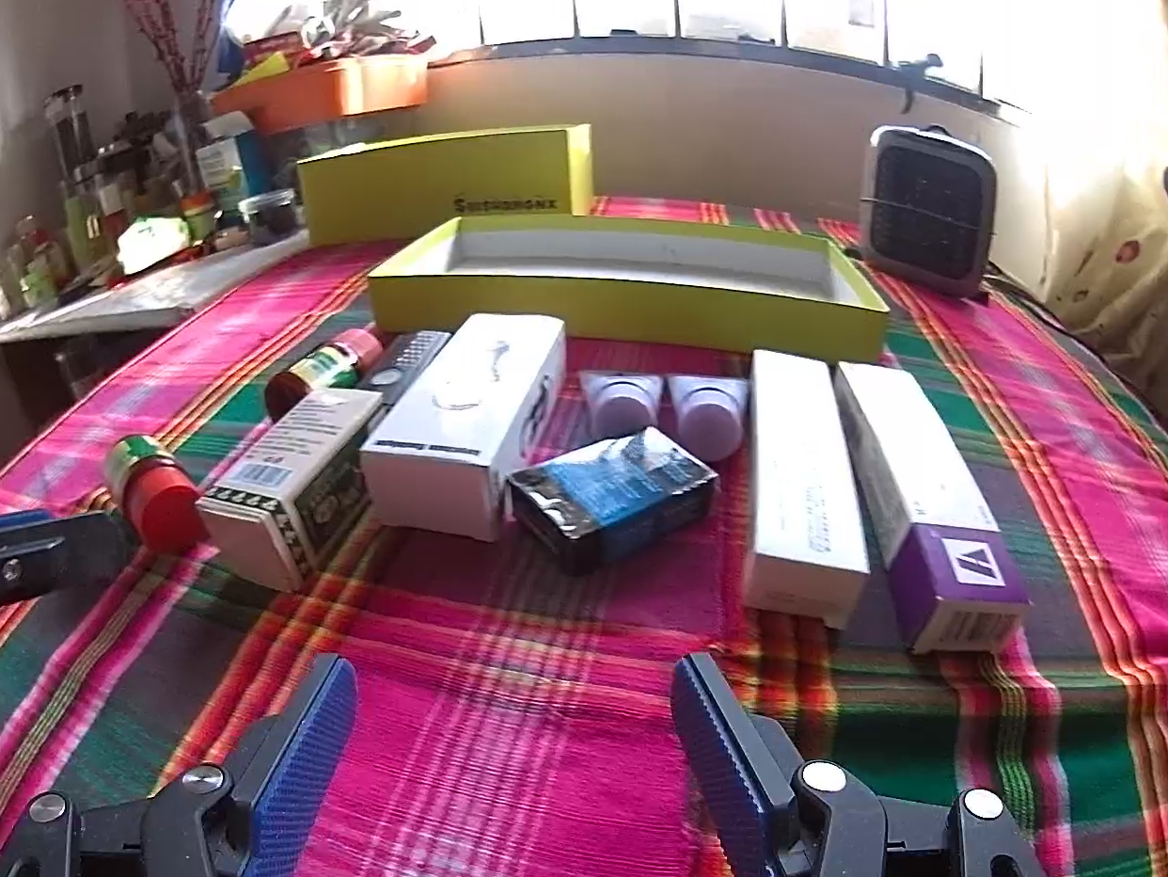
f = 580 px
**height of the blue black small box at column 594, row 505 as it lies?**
18 mm

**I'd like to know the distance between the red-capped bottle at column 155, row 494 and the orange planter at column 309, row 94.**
638 mm

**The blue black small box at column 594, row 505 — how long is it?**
58 mm

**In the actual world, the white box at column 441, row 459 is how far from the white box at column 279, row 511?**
49 mm

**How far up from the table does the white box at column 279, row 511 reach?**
31 mm

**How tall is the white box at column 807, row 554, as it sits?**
22 mm

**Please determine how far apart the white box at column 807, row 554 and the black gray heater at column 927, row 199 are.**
402 mm

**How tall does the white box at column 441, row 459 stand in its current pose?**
31 mm

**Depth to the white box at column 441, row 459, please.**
165 mm

